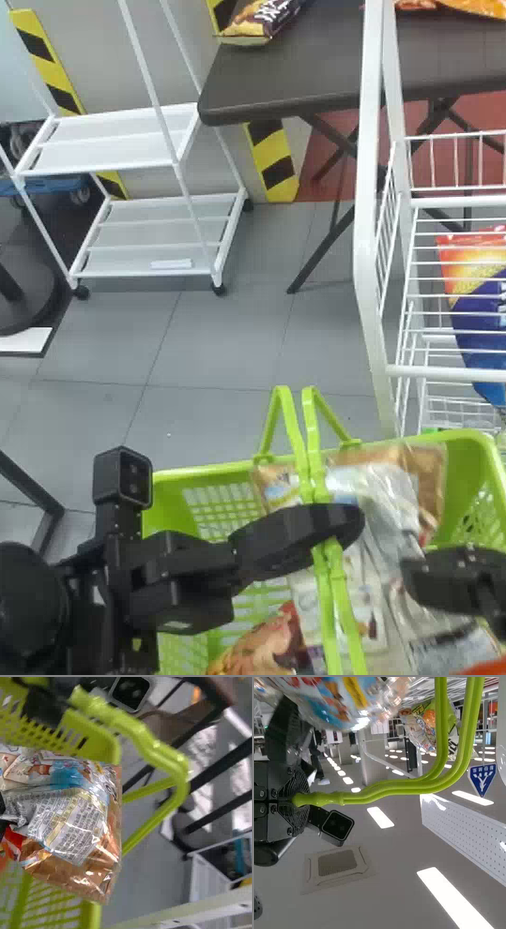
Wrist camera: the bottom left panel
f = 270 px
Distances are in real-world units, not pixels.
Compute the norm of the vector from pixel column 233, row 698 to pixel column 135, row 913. Approx. 114 cm.
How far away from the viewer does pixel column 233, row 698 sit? Approx. 104 cm.
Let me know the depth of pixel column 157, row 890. Approx. 169 cm.
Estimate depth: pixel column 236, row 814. Approx. 296 cm.
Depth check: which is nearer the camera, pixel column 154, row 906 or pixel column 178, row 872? Pixel column 154, row 906.
